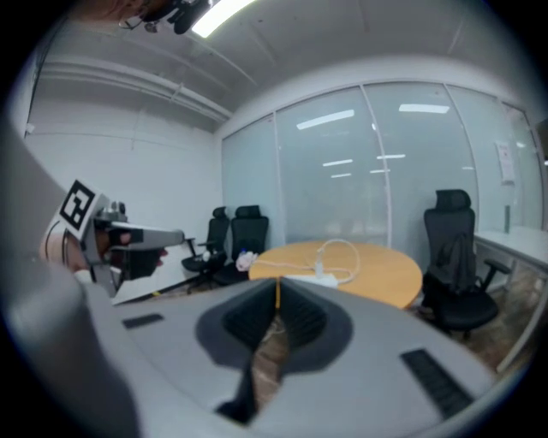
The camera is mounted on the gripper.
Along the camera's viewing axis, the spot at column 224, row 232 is 172.0 centimetres out.
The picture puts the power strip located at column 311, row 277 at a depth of 51.2 centimetres.
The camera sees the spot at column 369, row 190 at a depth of 100.7 centimetres.
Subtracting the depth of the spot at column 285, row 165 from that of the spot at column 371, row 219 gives -40.9 centimetres.
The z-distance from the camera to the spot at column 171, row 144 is 147.4 centimetres.
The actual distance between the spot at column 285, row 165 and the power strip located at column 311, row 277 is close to 124.6 centimetres.
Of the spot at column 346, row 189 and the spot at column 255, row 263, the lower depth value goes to the spot at column 255, row 263.
